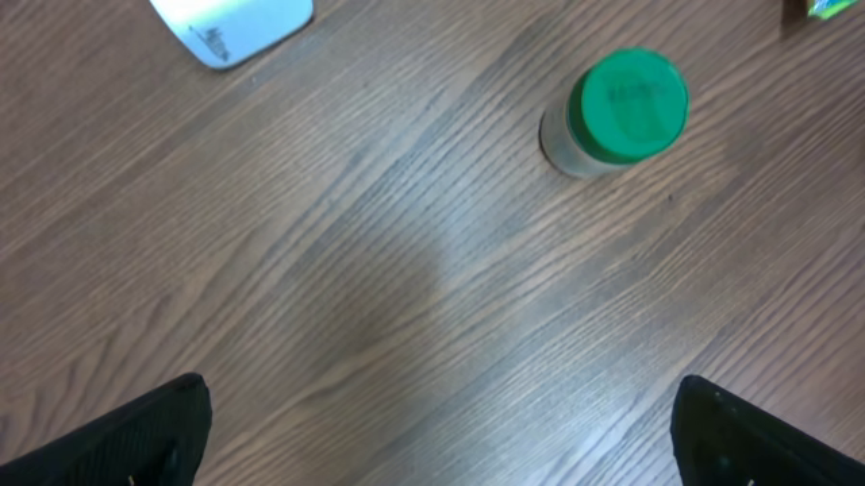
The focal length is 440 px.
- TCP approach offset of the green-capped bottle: 19.1 centimeters
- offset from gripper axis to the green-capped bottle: 10.6 centimeters right, 2.4 centimeters up
